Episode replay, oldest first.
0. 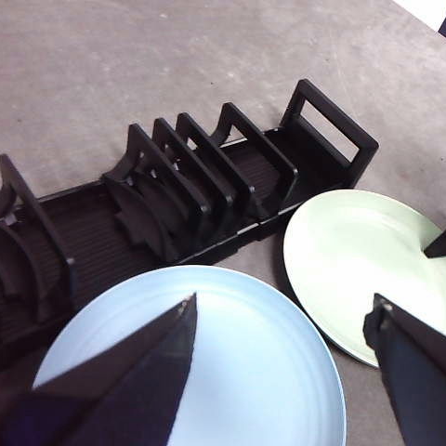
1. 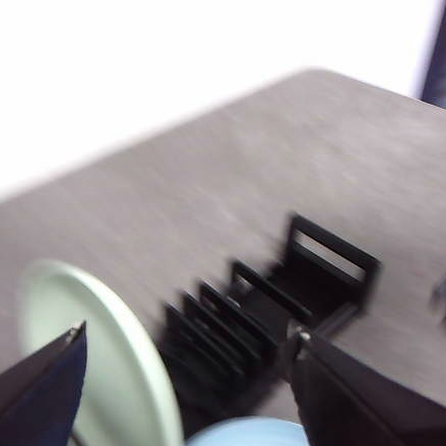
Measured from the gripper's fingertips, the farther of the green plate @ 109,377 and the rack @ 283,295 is the rack.
